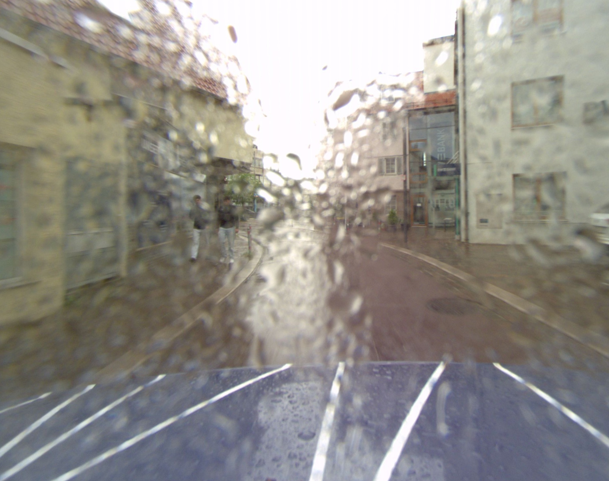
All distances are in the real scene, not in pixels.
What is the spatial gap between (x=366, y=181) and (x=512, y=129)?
12.0 metres

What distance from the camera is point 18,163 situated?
176 inches

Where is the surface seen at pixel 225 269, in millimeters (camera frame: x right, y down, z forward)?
(-2089, 754, 8789)

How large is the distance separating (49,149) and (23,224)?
3.51 feet

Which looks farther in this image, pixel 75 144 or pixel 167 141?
pixel 167 141

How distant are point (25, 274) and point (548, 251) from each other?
12.9 metres

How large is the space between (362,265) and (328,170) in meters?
15.1

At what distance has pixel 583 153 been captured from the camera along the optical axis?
8489 mm

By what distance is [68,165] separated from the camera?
5592 millimetres

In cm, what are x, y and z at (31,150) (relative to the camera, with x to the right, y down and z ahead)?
(-356, -122, 442)

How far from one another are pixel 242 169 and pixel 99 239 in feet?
26.0

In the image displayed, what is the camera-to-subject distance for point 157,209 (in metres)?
7.58

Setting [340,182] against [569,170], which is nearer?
[569,170]

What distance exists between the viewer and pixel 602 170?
8333 mm

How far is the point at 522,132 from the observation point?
30.4ft

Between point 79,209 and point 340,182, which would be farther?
point 340,182

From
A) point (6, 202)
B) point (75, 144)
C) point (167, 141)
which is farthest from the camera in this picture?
point (167, 141)

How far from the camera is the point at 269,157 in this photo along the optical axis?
67367mm

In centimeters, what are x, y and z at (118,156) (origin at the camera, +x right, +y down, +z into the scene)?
(-336, -157, 591)

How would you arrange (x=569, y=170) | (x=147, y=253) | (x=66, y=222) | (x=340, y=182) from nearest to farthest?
(x=66, y=222)
(x=147, y=253)
(x=569, y=170)
(x=340, y=182)

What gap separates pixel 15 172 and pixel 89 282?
1952 millimetres

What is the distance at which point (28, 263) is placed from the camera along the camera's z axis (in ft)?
15.1

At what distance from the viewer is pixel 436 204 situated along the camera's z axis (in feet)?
62.9
